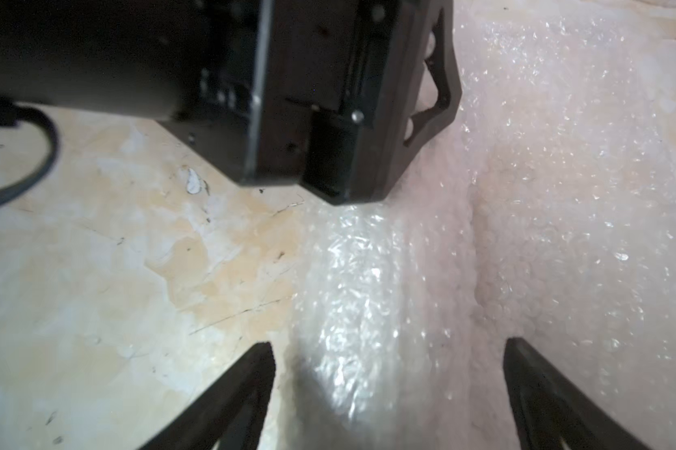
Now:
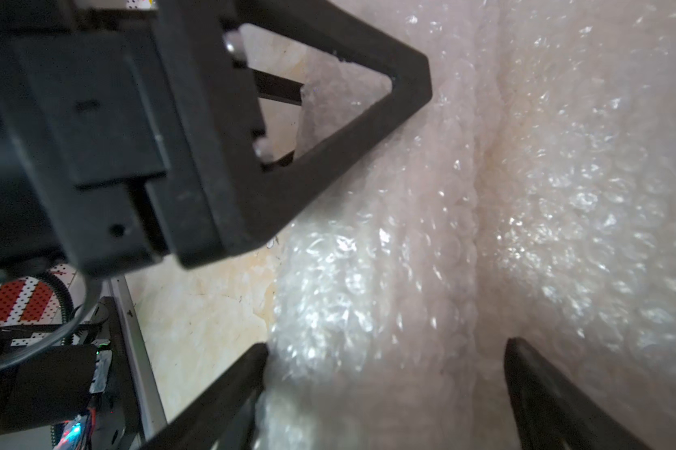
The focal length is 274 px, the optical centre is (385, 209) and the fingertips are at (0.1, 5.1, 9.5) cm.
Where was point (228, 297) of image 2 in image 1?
[92, 231]
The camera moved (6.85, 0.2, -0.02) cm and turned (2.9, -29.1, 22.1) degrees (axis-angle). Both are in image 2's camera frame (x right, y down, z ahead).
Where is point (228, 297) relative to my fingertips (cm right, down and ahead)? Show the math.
In image 1: (92, 231)
Lens distortion: small
Corrected for the turn = (92, 231) rotated by (-2.9, 29.1, -22.1) degrees = (315, 295)
Shift in x = 315 − 228 = 87 px
Pixels from centre = 315 − 385 = -70 px
Depth = (focal length × move right − pixels from centre × move ahead) / shift = (274 × 6.85 − (-70) × (-0.02)) / 87 = (1876.9 − 1.4) / 87 = 1875.5 / 87 = 21.6 cm
Right of the camera ≈ -12.5 cm
Down from the camera ≈ 6.5 cm
From the fingertips = (right, down, depth) − fingertips = (-12.5, 6.5, 21.6) − (0.1, 5.1, 9.5) = (-12.6, 1.4, 12.1) cm
Would closing now pinch that exact spot? no
